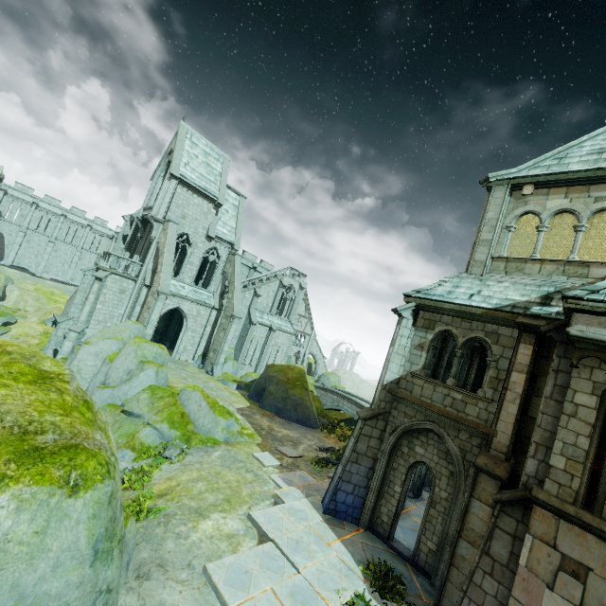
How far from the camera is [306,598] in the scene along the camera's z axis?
7078 millimetres

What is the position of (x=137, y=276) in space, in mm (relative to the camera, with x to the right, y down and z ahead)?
(-15022, -2367, 27547)

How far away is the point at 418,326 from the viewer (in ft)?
37.3

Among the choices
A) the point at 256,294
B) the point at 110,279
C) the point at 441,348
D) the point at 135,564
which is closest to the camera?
the point at 135,564

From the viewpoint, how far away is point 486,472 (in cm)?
827

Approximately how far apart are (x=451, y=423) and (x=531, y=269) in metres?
5.99

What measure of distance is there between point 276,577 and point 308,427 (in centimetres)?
1442

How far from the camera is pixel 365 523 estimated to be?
1064 centimetres

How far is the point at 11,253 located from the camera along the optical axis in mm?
46000

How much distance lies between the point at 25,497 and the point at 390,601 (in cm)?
994

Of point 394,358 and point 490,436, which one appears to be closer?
point 490,436

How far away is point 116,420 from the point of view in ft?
50.6

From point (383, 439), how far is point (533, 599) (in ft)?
17.6

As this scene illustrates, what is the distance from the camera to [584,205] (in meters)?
10.0

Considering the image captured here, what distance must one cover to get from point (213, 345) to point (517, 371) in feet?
80.6

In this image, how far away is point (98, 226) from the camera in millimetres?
53594

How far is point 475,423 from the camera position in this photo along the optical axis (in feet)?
29.9

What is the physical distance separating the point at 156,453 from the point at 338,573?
8.07m

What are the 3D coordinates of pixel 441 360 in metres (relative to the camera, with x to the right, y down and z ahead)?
(6.23, 2.57, 13.62)

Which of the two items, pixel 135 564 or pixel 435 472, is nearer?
pixel 135 564

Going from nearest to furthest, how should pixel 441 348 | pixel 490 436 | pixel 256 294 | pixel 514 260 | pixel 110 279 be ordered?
pixel 490 436
pixel 514 260
pixel 441 348
pixel 110 279
pixel 256 294

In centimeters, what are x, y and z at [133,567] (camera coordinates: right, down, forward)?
(-370, 579, 663)
